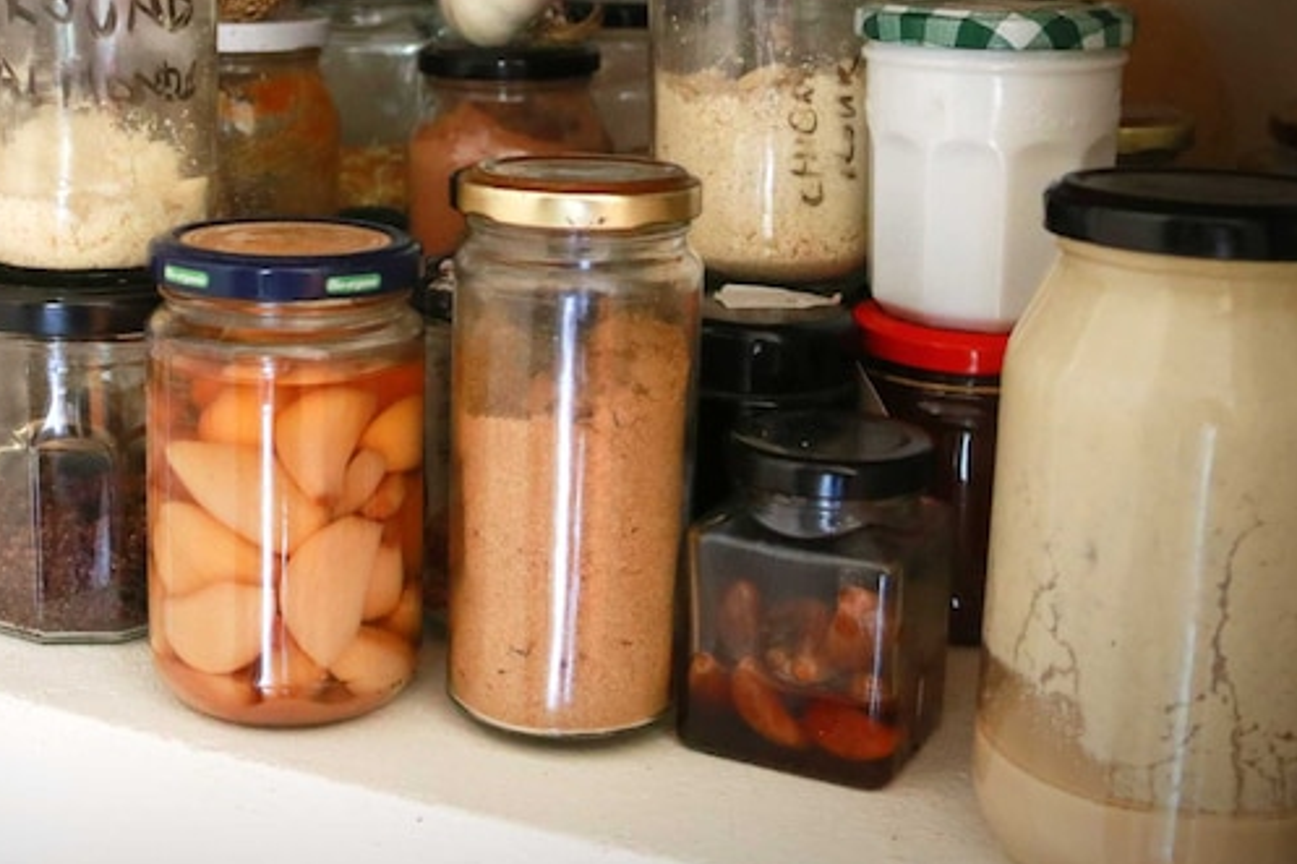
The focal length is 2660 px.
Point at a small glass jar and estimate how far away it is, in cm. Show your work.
Location: (567, 439)
Opposite edges: (557, 737), (583, 157)
Size in the image = √((583 − 557)² + (737 − 157)²) = 581 px
Actual size ≈ 13.8 cm
Depth = focal length × actual size / size in the image = 2660 × 13.8 / 581 = 63.2 cm
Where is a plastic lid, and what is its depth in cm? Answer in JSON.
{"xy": [1214, 215], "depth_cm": 55.9}
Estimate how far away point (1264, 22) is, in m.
0.889
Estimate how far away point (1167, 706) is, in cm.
56.8
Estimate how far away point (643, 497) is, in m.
0.634
